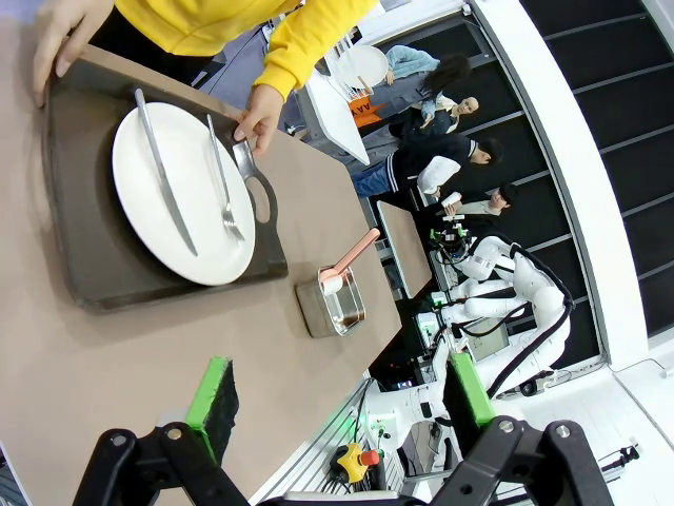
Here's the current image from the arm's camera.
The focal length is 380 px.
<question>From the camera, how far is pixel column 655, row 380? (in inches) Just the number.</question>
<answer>112.0</answer>
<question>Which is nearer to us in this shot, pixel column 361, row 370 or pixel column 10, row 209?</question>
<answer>pixel column 10, row 209</answer>
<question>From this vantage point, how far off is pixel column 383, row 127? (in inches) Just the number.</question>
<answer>137.6</answer>
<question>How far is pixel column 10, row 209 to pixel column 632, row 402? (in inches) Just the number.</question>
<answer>170.5</answer>
